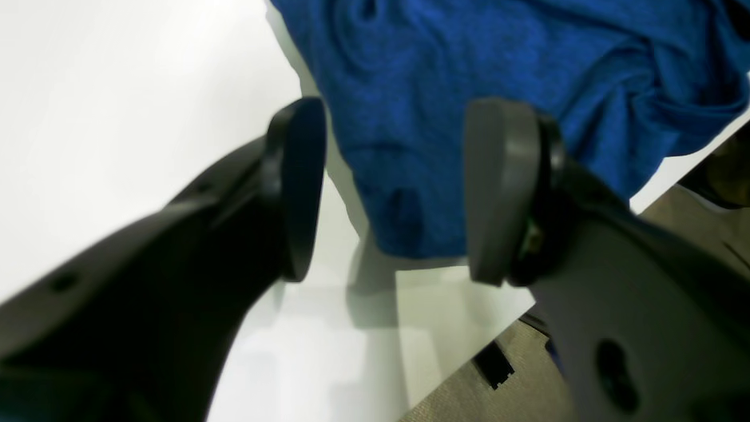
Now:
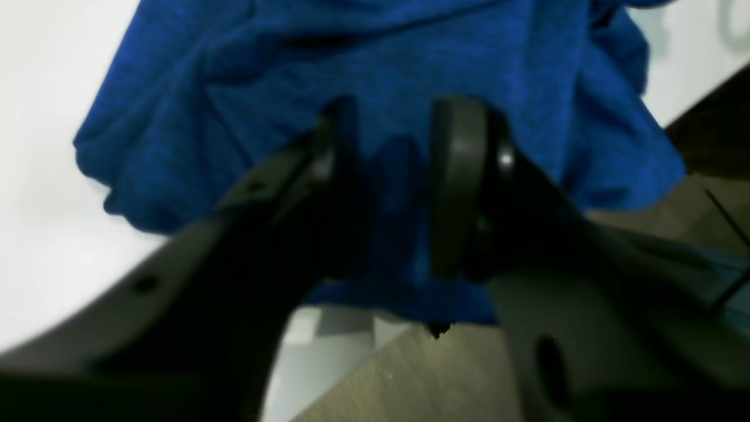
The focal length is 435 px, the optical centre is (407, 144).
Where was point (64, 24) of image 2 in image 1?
[177, 158]
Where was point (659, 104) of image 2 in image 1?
[661, 169]
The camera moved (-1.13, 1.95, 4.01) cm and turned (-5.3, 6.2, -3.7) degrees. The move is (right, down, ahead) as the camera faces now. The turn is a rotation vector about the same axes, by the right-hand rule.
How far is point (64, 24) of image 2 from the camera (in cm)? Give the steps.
In image 1: (177, 158)
Lens distortion: small
With the camera's turn undone = (177, 158) rotated by (5.3, -6.2, 3.7) degrees = (113, 100)
Shift in y = 100 − 24 = 76 px
Pixels from centre = 100 − 144 = -44 px
Depth = (focal length × move down − pixels from centre × move ahead) ÷ shift = (435 × 1.95 − (-44) × 4.01) ÷ 76 = (848.25 − (-176.44)) ÷ 76 = 1024.69 ÷ 76 = 13.5 cm
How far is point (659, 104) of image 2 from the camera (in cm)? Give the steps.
In image 1: (661, 169)
Lens distortion: small
With the camera's turn undone = (661, 169) rotated by (5.3, -6.2, 3.7) degrees = (600, 142)
Shift in x = 600 − 659 = -59 px
Pixels from centre = 600 − 407 = 193 px
Depth = (focal length × move right − pixels from centre × move ahead) ÷ shift = (435 × (-1.13) − 193 × 4.01) ÷ (-59) = (-491.55 − 773.93) ÷ (-59) = -1265.48 ÷ (-59) = 21.4 cm
